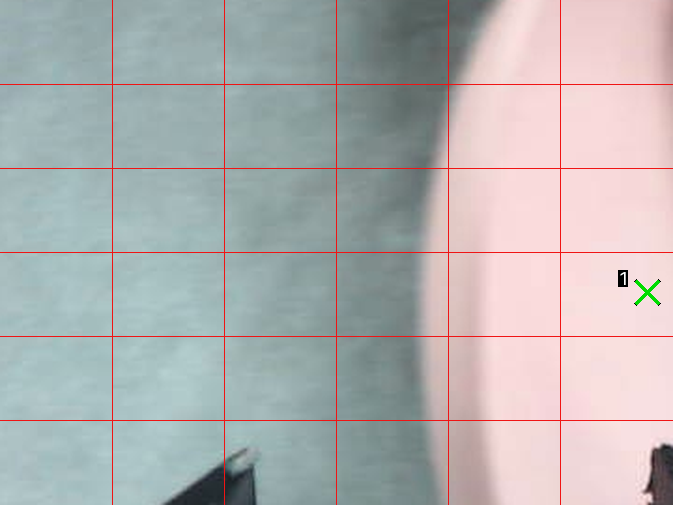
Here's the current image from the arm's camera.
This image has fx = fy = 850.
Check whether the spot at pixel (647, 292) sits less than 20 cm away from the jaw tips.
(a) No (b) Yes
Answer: b
